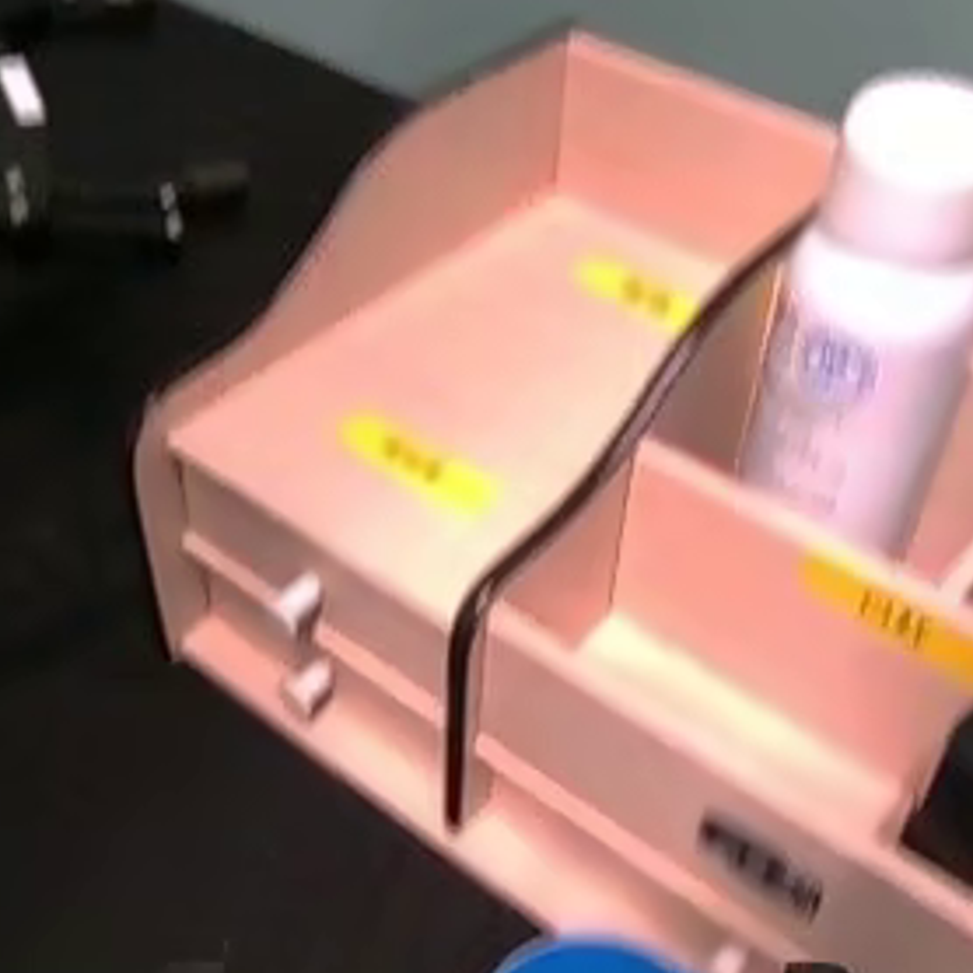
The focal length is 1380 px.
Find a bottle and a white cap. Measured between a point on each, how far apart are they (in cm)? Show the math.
Bottle: at (880, 309), depth ≈ 28.6 cm
White cap: at (925, 152), depth ≈ 27.1 cm
Difference across the image ≈ 2.9 cm
Depth difference = 28.6 - 27.1 = 1.5 cm
Total distance = √(difference across the image² + depth difference²) = √(2.9² + 1.5²) = 3.3 cm
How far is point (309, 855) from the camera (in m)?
0.375
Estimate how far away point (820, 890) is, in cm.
28.6
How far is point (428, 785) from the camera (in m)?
0.382
